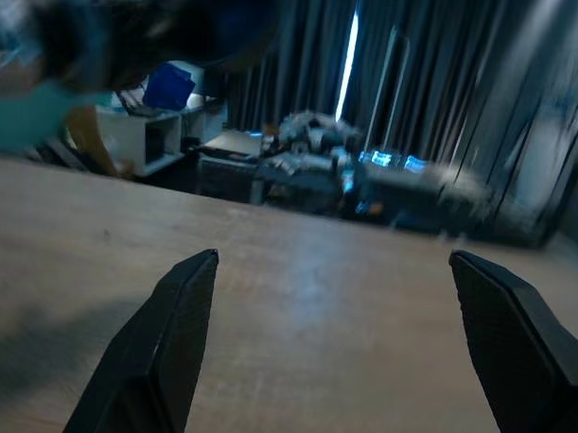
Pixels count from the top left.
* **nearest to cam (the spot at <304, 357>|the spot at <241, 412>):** the spot at <241, 412>
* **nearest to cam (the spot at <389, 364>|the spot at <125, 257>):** the spot at <389, 364>
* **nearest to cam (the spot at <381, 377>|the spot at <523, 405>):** the spot at <523, 405>
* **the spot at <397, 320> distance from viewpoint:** 0.335 m
